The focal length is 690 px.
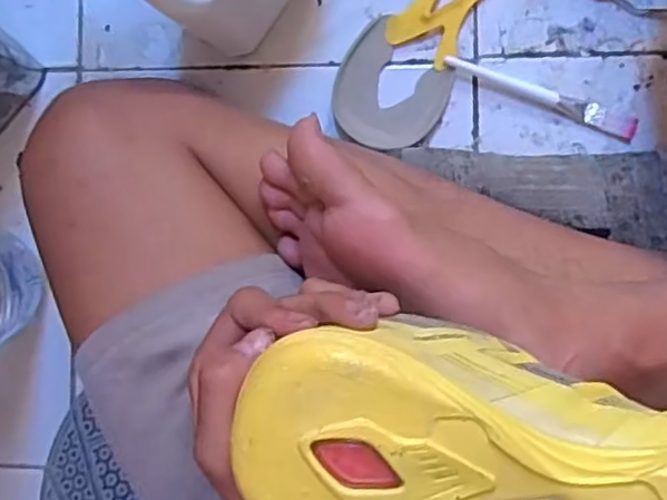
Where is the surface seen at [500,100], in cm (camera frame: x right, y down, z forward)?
(12.1, -10.9, 48.4)

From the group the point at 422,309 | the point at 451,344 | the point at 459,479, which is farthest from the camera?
the point at 422,309

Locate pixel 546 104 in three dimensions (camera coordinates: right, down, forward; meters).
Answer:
(0.152, -0.105, 0.477)

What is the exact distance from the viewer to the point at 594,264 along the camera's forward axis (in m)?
0.413

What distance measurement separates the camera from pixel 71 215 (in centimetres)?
36.4

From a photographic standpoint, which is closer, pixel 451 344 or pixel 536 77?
pixel 451 344

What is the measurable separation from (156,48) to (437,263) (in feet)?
0.972

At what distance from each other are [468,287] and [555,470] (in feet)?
0.349

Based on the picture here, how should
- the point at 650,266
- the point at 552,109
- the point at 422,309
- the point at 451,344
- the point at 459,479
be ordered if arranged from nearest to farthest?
the point at 459,479 < the point at 451,344 < the point at 422,309 < the point at 650,266 < the point at 552,109

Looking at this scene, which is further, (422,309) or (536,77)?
(536,77)

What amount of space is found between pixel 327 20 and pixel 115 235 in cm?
23.6

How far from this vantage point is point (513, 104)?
48.3 cm

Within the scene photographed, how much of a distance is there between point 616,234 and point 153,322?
0.293 meters

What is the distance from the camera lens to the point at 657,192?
43.9cm

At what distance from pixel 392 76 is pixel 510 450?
0.997 ft

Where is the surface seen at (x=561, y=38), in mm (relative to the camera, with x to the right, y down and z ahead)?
(165, -154, 477)

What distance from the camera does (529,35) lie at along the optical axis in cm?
48.0

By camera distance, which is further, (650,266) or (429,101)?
(429,101)

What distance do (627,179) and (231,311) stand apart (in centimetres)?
27.9

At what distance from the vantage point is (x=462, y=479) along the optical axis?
0.869ft

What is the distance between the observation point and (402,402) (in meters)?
0.260

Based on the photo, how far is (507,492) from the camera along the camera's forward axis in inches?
10.55

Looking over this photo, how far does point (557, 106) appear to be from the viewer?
47.6 cm
